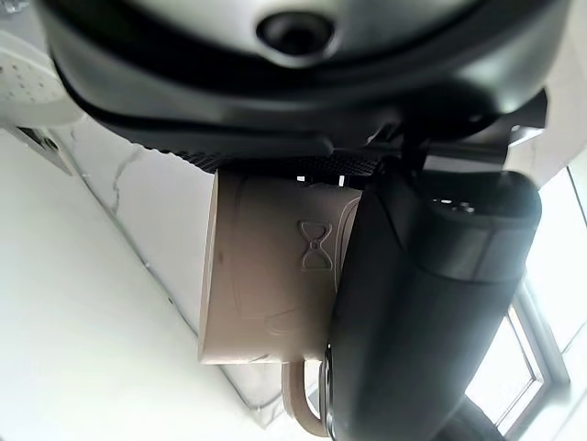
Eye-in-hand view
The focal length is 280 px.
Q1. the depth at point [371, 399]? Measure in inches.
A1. 2.9 inches

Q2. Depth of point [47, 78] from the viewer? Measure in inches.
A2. 13.0 inches

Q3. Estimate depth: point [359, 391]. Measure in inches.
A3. 3.0 inches

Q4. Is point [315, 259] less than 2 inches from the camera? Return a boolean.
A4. false

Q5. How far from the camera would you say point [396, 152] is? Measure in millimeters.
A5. 66 millimeters

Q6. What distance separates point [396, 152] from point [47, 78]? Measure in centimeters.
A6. 45.8 centimeters

